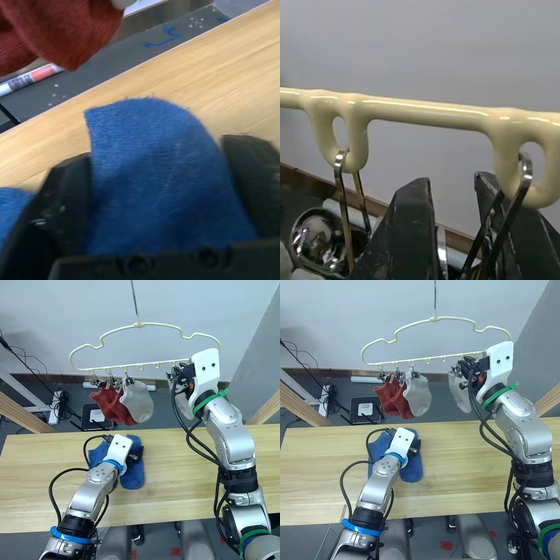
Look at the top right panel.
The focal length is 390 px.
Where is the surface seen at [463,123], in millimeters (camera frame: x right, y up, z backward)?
(9, 3, -82)

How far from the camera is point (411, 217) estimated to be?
0.076 metres

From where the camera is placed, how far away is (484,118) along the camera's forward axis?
0.261 ft

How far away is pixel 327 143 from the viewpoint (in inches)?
3.89

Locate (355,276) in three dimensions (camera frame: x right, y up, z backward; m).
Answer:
(-0.011, -0.023, -0.065)

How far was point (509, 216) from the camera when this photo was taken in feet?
0.242

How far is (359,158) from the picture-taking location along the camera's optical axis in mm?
95

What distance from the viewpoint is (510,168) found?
7.8cm

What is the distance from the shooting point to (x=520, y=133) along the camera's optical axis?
0.251 feet

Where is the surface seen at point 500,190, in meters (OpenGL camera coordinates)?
(0.017, -0.011, -0.082)

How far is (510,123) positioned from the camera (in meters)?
0.077

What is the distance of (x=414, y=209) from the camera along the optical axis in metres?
0.079
